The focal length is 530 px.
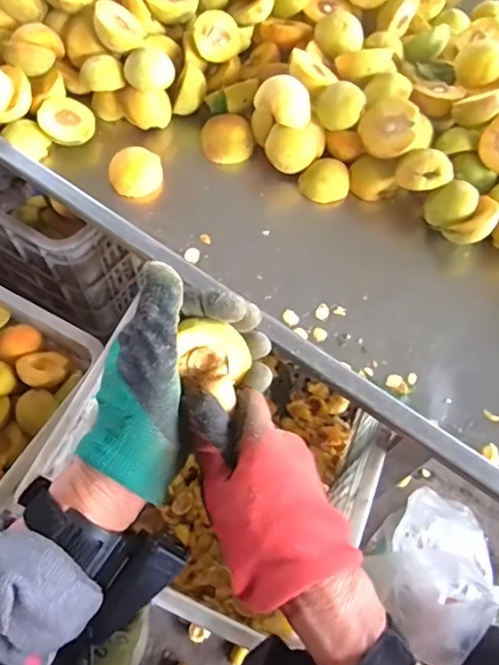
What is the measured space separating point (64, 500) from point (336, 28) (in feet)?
2.048

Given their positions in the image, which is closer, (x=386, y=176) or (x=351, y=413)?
(x=386, y=176)

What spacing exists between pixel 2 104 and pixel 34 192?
0.618ft

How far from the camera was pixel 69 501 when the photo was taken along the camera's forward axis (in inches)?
12.69

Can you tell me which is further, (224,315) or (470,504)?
(470,504)

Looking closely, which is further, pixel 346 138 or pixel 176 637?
pixel 176 637

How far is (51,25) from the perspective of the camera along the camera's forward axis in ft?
2.241

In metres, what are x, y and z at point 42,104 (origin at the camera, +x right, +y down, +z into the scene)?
(-0.251, -0.276, 0.646)

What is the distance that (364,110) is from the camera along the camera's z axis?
62.4 cm

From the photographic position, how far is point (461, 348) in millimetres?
549

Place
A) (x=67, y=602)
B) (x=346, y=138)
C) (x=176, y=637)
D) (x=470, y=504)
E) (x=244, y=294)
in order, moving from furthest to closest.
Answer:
(x=470, y=504) > (x=176, y=637) > (x=346, y=138) > (x=244, y=294) > (x=67, y=602)

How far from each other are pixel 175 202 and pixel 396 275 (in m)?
0.270

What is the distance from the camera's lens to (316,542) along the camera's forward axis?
312 millimetres

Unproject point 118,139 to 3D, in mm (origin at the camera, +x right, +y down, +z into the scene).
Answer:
(-169, -249, 687)

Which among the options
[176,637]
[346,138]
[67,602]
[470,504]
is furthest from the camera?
[470,504]

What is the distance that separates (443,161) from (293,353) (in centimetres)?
28.6

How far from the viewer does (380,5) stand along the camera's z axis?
0.717 metres

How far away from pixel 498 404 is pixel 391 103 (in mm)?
353

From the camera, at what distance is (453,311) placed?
57.1cm

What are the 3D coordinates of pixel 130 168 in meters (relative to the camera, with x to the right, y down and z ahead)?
(-0.138, -0.191, 0.620)

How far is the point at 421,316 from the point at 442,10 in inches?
20.68

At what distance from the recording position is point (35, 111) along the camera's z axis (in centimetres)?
64.8

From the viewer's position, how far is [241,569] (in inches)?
12.23
